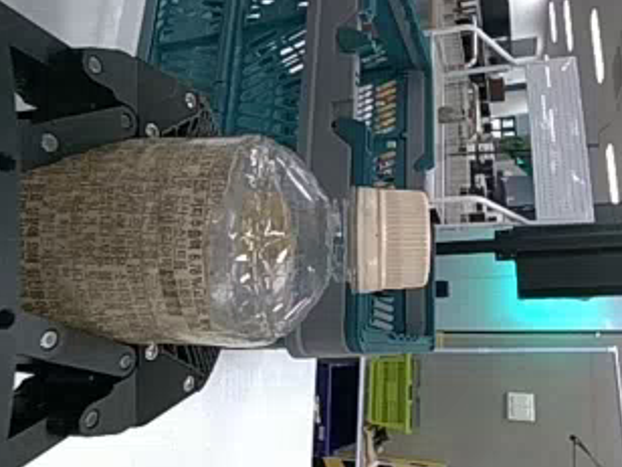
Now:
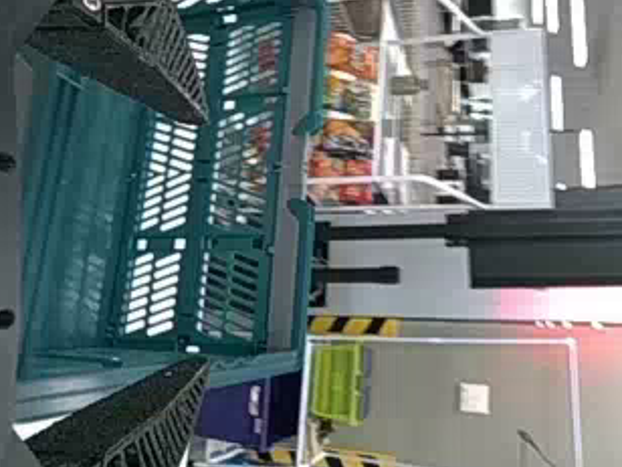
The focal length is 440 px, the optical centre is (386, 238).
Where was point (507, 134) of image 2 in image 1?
[546, 153]
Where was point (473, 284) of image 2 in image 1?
[520, 295]
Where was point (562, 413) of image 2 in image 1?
[608, 419]
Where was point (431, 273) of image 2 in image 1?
[477, 287]
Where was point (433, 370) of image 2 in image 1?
[479, 381]
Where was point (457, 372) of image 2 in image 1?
[502, 382]
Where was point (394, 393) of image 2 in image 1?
[443, 403]
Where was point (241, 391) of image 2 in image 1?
hidden
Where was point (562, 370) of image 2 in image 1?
[609, 378]
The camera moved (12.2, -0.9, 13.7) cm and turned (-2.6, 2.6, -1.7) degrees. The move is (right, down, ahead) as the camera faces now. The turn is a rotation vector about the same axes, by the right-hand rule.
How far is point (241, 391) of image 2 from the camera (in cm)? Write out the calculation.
Match in image 1: hidden, so can't triangulate
Depth: about 170.1 cm
